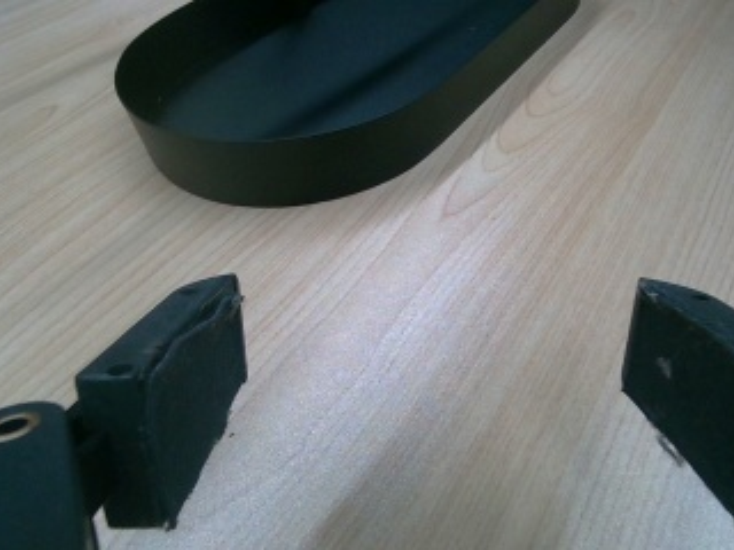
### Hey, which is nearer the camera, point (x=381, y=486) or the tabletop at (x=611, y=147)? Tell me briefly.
Point (x=381, y=486), by the look of it.

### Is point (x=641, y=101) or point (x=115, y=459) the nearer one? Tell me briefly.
Should be point (x=115, y=459).

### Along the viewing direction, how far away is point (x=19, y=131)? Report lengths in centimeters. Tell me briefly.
Depth: 25.5 centimetres.

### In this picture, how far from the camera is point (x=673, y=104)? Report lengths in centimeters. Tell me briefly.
21.5 centimetres.

